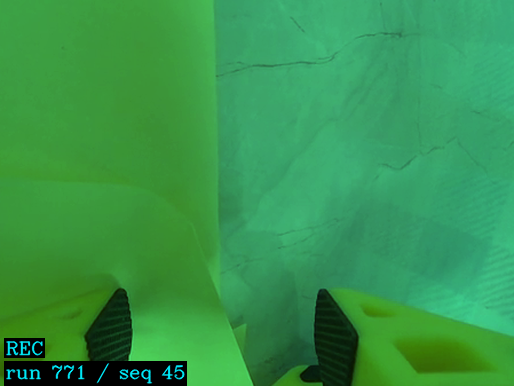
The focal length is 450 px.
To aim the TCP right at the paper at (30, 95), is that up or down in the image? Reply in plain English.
In the gripper's camera frame, the direction toward the paper at (30, 95) is up.
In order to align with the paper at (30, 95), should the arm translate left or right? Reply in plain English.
Compared with the jaws, the paper at (30, 95) is off to the left.
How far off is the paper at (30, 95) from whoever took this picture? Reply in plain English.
The distance from the camera to the paper at (30, 95) is 0.070 metres.
